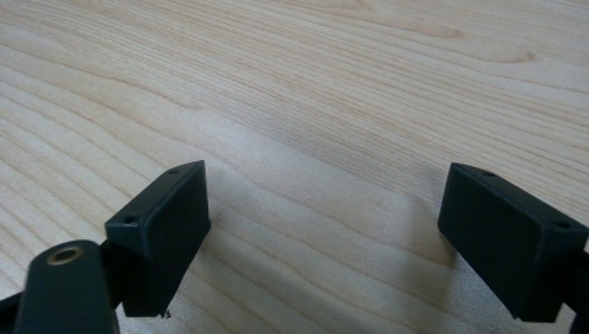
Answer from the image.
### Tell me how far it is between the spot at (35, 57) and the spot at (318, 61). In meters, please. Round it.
0.13 meters

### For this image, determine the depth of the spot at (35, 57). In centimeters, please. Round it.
14 centimeters

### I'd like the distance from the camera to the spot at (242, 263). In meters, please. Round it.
0.09 meters

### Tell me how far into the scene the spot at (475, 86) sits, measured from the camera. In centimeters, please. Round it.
13 centimeters

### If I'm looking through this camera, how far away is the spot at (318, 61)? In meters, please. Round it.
0.14 meters

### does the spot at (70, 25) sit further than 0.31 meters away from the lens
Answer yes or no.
no

